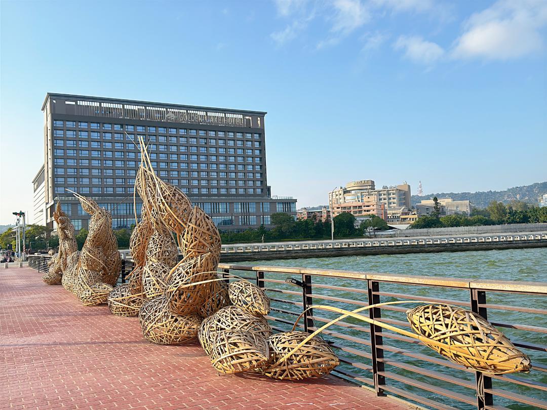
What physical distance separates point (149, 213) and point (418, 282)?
4738 mm

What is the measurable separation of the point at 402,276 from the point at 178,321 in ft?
10.6

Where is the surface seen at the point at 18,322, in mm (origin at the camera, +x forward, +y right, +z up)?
(8688, -4851, -2235)

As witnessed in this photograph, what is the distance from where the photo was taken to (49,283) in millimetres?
16422

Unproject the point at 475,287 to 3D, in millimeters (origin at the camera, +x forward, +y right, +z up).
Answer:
(3008, 1335, -543)

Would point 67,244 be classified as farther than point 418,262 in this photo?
No

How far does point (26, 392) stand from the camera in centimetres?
448

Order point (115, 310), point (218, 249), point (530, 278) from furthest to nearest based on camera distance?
point (530, 278) → point (115, 310) → point (218, 249)

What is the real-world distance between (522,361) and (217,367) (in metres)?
2.91

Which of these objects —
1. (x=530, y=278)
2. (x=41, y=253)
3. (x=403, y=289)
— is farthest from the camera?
(x=41, y=253)

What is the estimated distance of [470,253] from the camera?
4350 centimetres

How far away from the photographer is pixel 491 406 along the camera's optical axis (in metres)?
3.11

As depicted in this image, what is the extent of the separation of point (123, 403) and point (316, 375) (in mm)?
1759

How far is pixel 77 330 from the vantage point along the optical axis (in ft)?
24.6

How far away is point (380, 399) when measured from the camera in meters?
3.89

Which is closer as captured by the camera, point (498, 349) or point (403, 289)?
point (498, 349)

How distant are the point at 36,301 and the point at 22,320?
311 cm

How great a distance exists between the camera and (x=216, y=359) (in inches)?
178

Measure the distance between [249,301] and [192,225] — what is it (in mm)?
1311

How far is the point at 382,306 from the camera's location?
10.7 ft

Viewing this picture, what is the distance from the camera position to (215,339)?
181 inches

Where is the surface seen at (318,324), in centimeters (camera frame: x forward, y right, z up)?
(827, 81, -217)

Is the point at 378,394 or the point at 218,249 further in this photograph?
the point at 218,249
